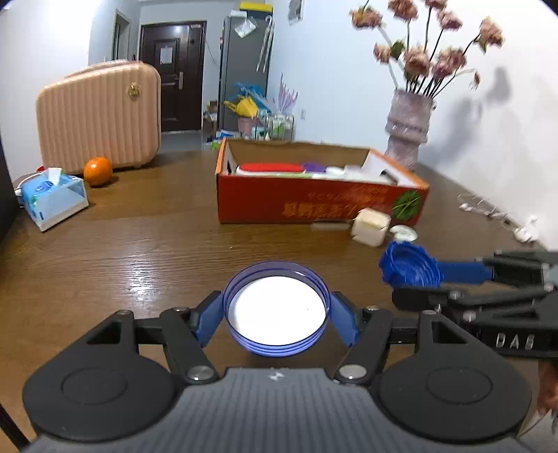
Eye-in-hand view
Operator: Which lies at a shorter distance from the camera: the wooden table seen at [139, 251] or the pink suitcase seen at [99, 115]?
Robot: The wooden table is closest.
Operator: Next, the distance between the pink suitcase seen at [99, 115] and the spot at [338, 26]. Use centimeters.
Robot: I get 152.4cm.
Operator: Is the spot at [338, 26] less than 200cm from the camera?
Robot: Yes.
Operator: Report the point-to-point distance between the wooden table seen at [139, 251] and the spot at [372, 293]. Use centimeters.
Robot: approx 26.8cm
